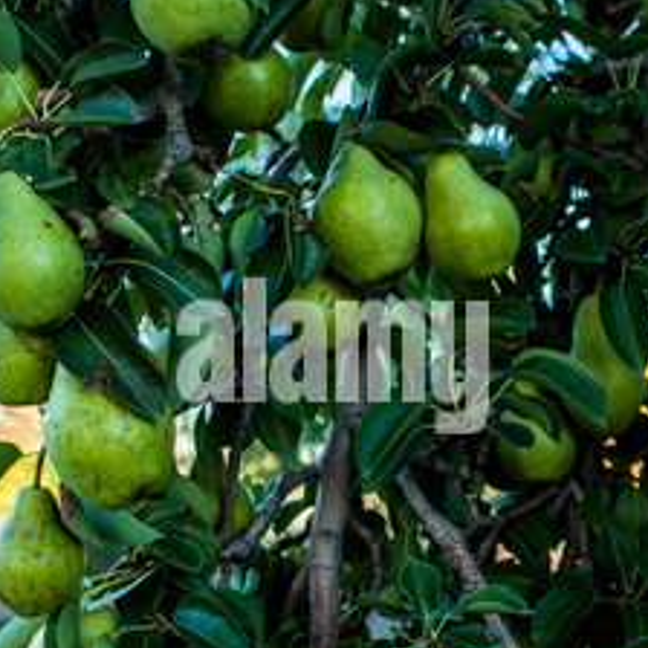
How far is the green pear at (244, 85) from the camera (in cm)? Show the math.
Opposite edges: (206, 90), (293, 89)
Real size ~ 5.2 cm
Apparent size = sqrt((293 - 206)**2 + (90 - 89)**2) = 87 px
Focal length ~ 1180 px
Distance from the camera = focal length * real size / apparent size = 1180 * 5.2 / 87 = 70.5 cm
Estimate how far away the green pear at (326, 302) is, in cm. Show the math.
Opposite edges: (291, 292), (334, 346)
Real size ~ 4.7 cm
Apparent size = sqrt((334 - 291)**2 + (346 - 292)**2) = 69 px
Distance from the camera = focal length * real size / apparent size = 1180 * 4.7 / 69 = 80.4 cm
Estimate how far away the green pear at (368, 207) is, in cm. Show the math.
Opposite edges: (356, 144), (356, 288)
Real size ~ 9.0 cm
Apparent size = 288 - 144 = 144 px
Distance from the camera = focal length * real size / apparent size = 1180 * 9.0 / 144 = 73.8 cm
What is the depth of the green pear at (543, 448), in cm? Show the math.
Opposite edges: (528, 383), (528, 484)
Real size ~ 8.0 cm
Apparent size = 484 - 383 = 101 px
Distance from the camera = focal length * real size / apparent size = 1180 * 8.0 / 101 = 93.5 cm
